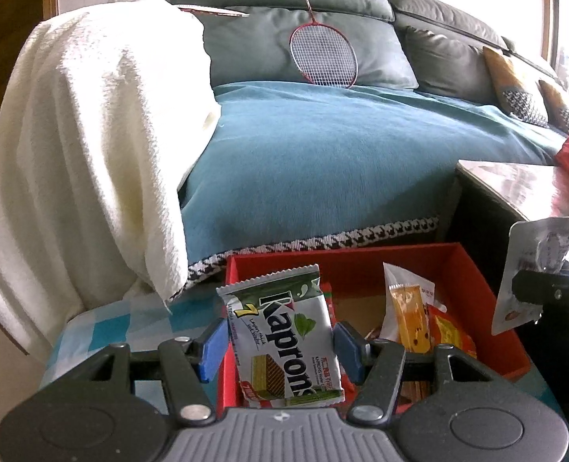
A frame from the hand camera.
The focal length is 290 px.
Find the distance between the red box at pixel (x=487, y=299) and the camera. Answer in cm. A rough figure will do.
26 cm

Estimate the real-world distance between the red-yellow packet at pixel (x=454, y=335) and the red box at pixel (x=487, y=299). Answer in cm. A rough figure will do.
6 cm

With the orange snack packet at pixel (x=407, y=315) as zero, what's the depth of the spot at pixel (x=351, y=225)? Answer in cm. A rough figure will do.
8 cm

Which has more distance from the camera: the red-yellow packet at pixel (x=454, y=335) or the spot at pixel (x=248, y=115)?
The spot at pixel (x=248, y=115)

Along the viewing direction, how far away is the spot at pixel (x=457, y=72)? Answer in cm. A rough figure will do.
90 cm

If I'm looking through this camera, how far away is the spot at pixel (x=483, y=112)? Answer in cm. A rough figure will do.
74 cm

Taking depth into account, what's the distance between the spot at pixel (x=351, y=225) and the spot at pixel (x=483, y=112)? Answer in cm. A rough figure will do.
81 cm

